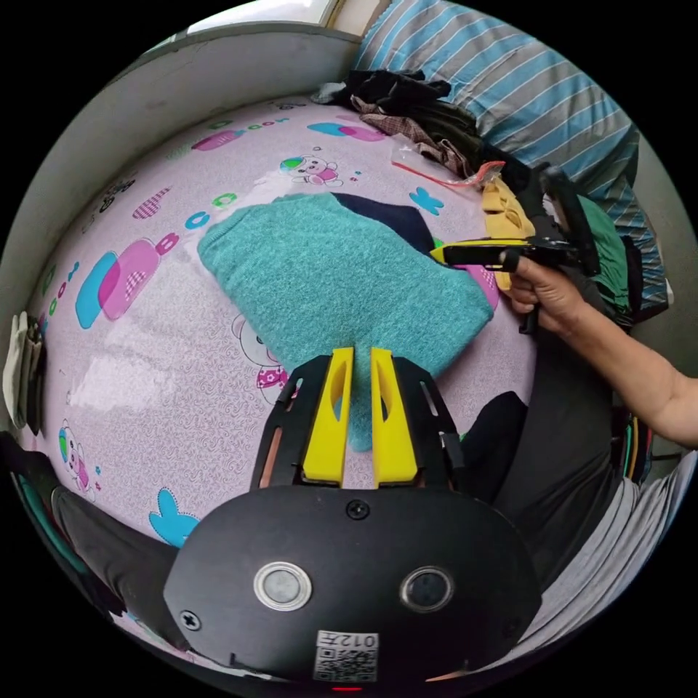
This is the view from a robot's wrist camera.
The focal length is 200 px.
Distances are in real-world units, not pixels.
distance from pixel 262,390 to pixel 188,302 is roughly 0.167 m
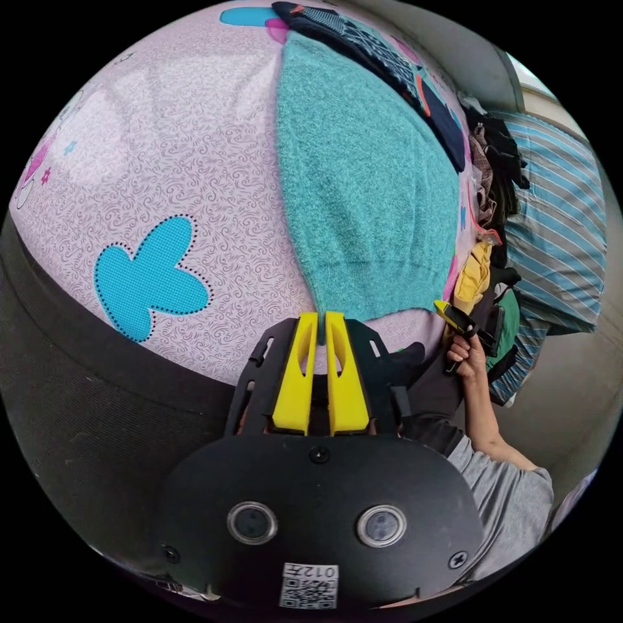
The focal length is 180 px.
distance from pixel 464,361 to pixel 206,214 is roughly 0.558 m
